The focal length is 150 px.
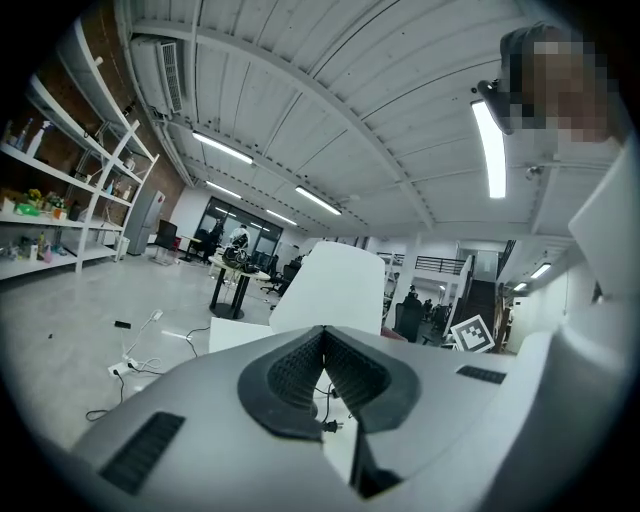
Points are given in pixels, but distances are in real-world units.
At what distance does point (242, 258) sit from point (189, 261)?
3714 millimetres

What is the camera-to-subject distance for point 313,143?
2.136m

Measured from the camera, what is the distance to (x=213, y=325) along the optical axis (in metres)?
0.460

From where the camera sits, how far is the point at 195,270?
3329mm

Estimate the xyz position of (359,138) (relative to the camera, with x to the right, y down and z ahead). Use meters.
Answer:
(0.471, -1.413, 1.567)

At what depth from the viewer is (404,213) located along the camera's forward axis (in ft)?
10.395

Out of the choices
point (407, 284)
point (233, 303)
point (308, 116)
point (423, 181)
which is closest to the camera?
point (308, 116)

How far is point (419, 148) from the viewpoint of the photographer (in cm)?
151.5

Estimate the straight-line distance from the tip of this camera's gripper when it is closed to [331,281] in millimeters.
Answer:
122

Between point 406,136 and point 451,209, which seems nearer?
point 406,136

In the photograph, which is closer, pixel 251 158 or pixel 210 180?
pixel 251 158

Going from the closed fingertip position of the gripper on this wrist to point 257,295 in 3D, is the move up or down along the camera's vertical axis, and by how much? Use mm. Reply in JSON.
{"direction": "down", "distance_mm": 1040}

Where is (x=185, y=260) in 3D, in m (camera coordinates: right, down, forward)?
(-4.258, 0.236, 3.796)

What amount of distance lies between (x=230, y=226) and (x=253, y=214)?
920 mm

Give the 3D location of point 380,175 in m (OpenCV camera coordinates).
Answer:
(1.026, -1.346, 2.349)

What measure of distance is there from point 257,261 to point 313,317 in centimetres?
525.3

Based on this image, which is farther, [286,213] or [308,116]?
[286,213]

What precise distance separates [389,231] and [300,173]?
2729mm

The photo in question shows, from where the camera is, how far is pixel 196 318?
1545mm

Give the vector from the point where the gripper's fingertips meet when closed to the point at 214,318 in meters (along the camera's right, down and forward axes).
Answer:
(-0.438, 0.211, 0.396)

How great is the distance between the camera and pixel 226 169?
143.37 inches

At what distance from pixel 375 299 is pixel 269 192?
4972mm

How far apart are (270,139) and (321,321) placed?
3086 mm

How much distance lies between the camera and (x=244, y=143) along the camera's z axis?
2.505 m

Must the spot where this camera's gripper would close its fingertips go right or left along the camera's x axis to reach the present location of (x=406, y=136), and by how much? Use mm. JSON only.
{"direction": "right", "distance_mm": 1046}

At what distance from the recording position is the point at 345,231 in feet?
17.053

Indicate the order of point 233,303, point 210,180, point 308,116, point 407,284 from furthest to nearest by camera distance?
point 210,180 > point 407,284 > point 233,303 > point 308,116
